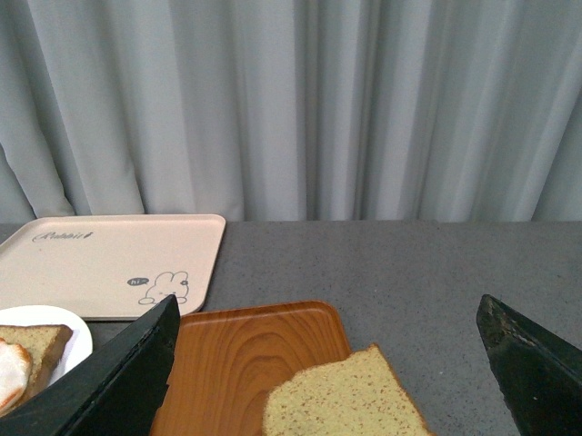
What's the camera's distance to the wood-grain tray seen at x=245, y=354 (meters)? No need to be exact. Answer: About 0.43 meters.
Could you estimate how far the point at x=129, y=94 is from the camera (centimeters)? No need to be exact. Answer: It's 60 centimeters away.
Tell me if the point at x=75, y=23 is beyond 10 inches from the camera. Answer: yes
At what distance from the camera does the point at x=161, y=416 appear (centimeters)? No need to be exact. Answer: The camera is 37 centimeters from the point at x=161, y=416.
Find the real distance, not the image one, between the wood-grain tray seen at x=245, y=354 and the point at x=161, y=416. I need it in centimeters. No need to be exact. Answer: My estimate is 11 centimeters.
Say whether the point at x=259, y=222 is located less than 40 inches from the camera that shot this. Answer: yes
